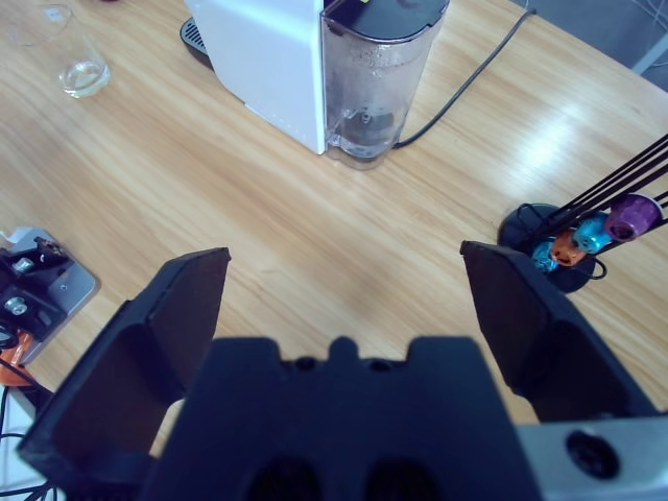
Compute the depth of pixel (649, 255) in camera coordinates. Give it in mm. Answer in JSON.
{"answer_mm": 364}
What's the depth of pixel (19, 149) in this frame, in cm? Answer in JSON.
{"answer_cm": 37.5}
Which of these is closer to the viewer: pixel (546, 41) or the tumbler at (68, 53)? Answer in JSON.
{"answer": "tumbler at (68, 53)"}
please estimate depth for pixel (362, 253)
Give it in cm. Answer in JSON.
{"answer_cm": 35.3}
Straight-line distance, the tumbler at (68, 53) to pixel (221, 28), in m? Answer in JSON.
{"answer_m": 0.212}
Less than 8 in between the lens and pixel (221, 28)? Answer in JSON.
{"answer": false}
